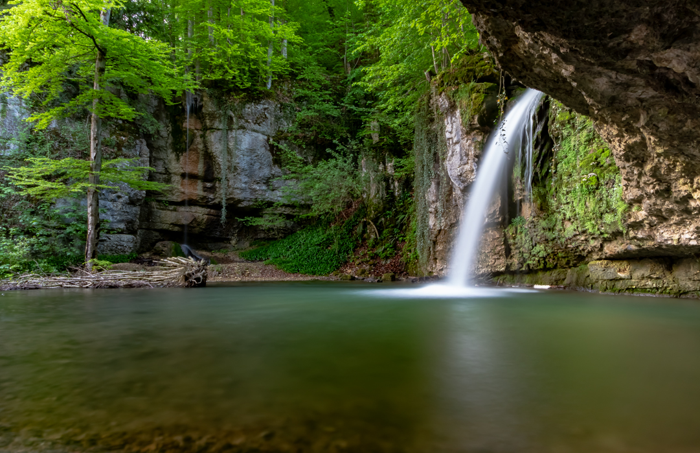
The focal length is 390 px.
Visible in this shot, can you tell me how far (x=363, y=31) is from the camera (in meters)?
17.2

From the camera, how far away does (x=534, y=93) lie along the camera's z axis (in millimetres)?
8286

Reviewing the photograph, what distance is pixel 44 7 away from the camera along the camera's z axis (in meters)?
9.61

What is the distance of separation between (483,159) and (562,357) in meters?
6.92

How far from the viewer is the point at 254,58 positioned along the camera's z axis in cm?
1700

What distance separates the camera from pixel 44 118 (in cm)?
1119

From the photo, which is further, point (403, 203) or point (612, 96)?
point (403, 203)

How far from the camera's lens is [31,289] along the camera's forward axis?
9857 millimetres

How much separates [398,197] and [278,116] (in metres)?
7.09

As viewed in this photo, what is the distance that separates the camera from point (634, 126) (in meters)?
4.05

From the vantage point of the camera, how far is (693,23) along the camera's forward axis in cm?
238

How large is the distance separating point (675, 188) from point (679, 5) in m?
3.39

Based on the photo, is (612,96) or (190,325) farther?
(190,325)

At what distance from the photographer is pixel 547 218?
8.14 m

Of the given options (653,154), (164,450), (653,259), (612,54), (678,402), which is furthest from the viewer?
(653,259)

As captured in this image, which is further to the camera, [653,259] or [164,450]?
[653,259]

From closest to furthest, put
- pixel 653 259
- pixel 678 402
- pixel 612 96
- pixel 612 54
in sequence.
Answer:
pixel 678 402 → pixel 612 54 → pixel 612 96 → pixel 653 259

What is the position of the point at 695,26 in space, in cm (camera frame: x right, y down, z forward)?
(235, -135, 240)

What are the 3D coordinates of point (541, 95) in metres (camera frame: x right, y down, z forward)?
(4.24, -2.89, 8.13)

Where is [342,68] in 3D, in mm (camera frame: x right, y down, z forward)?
(-315, -8107, 19700)

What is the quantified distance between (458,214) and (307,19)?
14872 mm

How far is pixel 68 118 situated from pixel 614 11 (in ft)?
54.3

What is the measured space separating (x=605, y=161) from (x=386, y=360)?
245 inches
